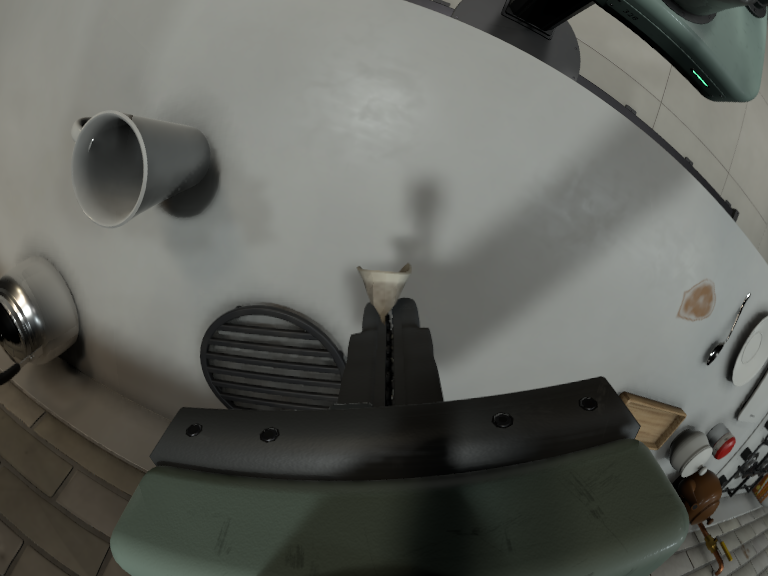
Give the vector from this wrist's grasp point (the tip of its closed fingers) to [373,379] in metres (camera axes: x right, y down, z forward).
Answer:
(-0.007, 0.014, -0.059)

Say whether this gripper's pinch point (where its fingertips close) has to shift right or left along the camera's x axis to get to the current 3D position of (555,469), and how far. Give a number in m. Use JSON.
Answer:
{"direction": "right", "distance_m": 0.027}

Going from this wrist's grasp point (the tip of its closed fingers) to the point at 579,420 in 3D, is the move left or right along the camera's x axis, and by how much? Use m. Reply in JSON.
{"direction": "right", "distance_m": 0.037}

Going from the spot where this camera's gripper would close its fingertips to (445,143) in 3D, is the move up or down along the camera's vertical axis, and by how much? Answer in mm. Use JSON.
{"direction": "up", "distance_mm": 140}

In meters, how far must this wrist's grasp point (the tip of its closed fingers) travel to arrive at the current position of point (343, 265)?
0.17

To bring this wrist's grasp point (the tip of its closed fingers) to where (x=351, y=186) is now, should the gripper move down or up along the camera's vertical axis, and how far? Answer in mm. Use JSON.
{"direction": "up", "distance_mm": 105}

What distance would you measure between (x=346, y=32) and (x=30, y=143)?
0.45 m

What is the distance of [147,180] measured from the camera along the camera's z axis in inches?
7.30

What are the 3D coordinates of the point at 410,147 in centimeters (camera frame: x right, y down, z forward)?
(2.3, -12.2, 28.4)

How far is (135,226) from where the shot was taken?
0.31 meters

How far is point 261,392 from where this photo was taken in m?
0.37

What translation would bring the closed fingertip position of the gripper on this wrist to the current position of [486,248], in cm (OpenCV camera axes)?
(9.4, -5.2, 15.5)

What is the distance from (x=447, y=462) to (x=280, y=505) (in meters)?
0.03

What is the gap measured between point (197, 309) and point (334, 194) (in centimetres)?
20.5

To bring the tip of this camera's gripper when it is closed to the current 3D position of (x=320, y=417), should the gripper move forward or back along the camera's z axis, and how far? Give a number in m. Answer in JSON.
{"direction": "back", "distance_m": 0.090}

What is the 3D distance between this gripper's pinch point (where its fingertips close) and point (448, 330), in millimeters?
204

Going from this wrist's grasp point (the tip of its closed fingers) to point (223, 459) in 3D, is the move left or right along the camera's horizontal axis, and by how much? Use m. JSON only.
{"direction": "left", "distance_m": 0.038}

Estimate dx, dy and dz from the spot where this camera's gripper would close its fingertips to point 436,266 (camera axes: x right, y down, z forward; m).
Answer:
(0.046, -0.035, 0.164)

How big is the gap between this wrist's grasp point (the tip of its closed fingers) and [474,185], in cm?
18.7

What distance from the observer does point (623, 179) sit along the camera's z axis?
28.3cm
